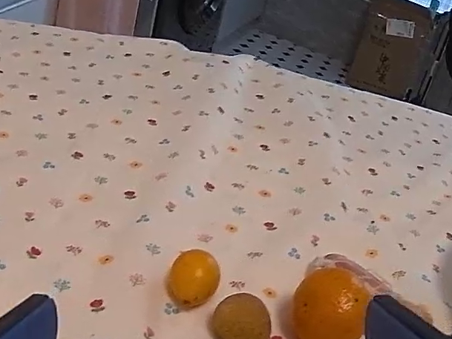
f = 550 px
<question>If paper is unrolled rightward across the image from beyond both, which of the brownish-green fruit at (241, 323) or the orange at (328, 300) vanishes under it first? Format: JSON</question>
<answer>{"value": "the brownish-green fruit"}</answer>
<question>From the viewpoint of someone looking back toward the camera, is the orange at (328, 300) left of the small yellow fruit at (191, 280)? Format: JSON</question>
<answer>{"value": "yes"}</answer>
